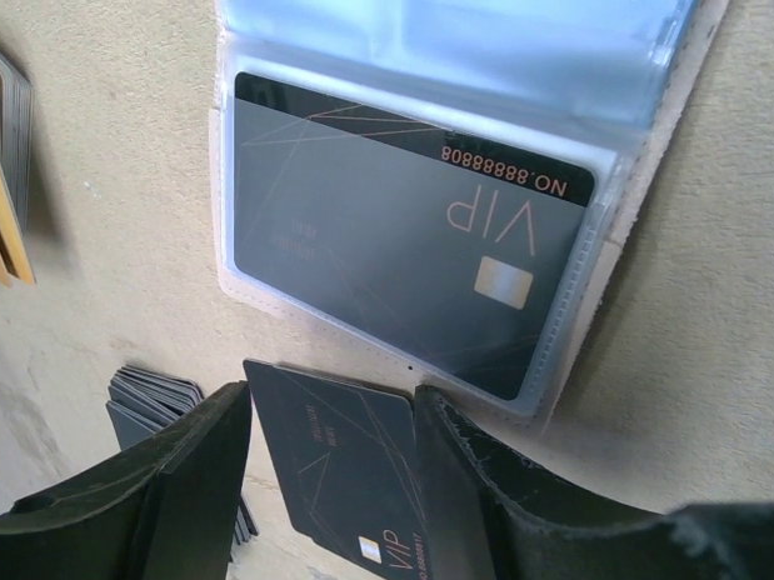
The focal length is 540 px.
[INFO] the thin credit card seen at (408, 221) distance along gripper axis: 0.01 meters
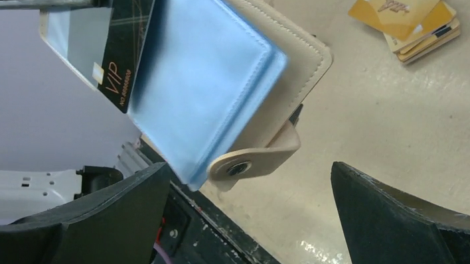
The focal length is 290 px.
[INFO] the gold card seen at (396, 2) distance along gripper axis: 0.21 meters
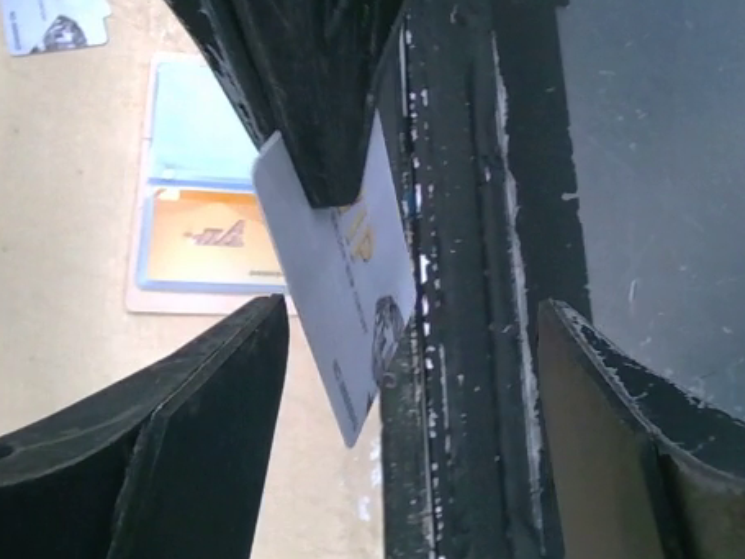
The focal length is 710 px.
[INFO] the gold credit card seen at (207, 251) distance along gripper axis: 0.17 meters
